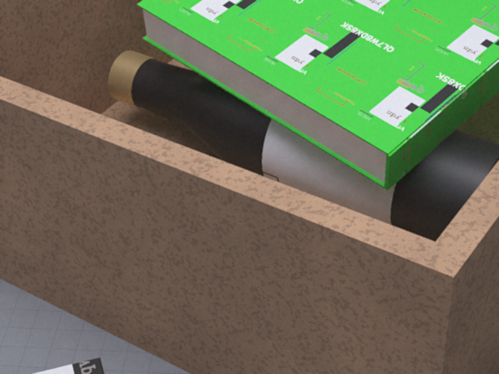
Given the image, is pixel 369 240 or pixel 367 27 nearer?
pixel 369 240

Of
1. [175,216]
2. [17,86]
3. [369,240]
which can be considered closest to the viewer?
[369,240]

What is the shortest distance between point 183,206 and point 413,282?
0.10 m

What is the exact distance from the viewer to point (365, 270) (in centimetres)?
38.5

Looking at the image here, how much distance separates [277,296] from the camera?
0.42m

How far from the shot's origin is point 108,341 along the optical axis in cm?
50.7

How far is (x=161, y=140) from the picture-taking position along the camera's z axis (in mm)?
428

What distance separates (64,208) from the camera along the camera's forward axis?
18.67 inches

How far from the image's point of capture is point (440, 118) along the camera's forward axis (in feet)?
1.65

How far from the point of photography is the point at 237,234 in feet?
1.36

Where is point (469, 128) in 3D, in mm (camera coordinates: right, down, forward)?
(129, -35, 628)

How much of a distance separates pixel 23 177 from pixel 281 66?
13.7 cm

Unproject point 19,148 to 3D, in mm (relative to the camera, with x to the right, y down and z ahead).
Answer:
(-100, -17, 468)

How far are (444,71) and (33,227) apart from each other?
20.9 cm

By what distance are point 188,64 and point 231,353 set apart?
0.17 metres

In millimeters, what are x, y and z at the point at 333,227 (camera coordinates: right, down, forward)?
(30, 14, 384)

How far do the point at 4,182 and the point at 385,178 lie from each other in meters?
0.17

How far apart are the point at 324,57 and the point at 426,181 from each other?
79mm

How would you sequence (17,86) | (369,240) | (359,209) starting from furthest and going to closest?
(359,209)
(17,86)
(369,240)

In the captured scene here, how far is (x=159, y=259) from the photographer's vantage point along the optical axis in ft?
1.49

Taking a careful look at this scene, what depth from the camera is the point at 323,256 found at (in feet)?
1.29

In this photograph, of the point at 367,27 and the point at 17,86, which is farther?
the point at 367,27
